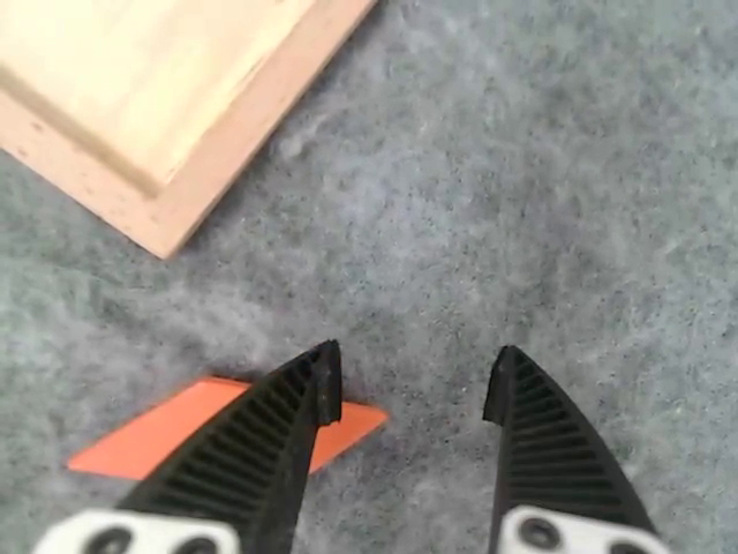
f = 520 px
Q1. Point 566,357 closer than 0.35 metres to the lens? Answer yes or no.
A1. yes

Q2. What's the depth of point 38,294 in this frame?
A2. about 0.122 metres

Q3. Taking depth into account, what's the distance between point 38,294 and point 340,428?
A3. about 0.080 metres

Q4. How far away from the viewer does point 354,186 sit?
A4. about 0.134 metres

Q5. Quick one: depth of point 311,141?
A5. about 0.130 metres

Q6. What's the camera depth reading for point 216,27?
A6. about 0.122 metres

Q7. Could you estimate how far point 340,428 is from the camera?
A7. about 0.139 metres

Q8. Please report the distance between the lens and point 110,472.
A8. about 0.120 metres

